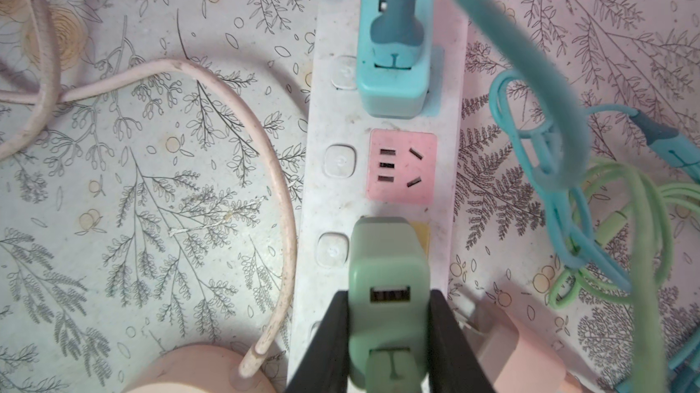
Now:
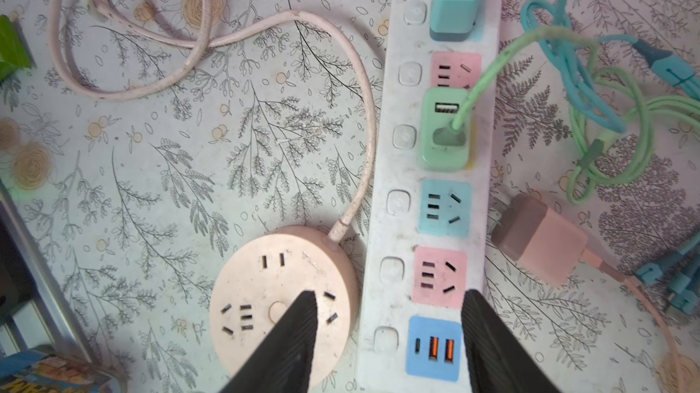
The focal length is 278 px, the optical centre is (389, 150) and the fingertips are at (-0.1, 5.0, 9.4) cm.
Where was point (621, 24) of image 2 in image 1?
[615, 79]
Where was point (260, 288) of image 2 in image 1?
out of view
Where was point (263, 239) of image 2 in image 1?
[145, 389]
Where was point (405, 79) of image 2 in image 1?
[333, 169]
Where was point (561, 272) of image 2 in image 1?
out of view
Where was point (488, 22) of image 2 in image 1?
[446, 90]
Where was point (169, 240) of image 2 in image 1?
[28, 366]
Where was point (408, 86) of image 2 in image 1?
[337, 179]
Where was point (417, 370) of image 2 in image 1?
out of view
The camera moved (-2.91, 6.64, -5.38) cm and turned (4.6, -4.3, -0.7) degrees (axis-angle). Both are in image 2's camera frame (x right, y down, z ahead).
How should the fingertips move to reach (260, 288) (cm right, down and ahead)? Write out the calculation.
In image 1: out of view, so can't triangulate
Depth ≈ 19.2 cm
Right of the camera ≈ -8.9 cm
Down from the camera ≈ 8.9 cm
Offset = (right, down, depth) − fingertips = (-8.9, 8.9, 19.2) − (-0.1, 5.0, 9.4) = (-8.8, 3.9, 9.8) cm
Between the fingers? no
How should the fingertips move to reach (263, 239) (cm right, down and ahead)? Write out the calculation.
In image 1: (145, 389)
Lens distortion: small
With the camera's turn undone = (145, 389) rotated by (-4.6, 4.3, 0.7) degrees = (161, 411)
Shift in y = 411 − 239 = 172 px
Pixels from centre = 411 − 150 = 261 px
Depth = (focal length × move down − pixels from centre × move ahead) ÷ shift = (278 × 6.64 − 261 × (-5.38)) ÷ 172 = (1845.92 − (-1404.18)) ÷ 172 = 3250.1 ÷ 172 = 18.9 cm
Right of the camera ≈ -8.5 cm
Down from the camera ≈ 5.7 cm
Offset = (right, down, depth) − fingertips = (-8.5, 5.7, 18.9) − (-0.1, 5.0, 9.4) = (-8.4, 0.7, 9.5) cm
Between the fingers? no
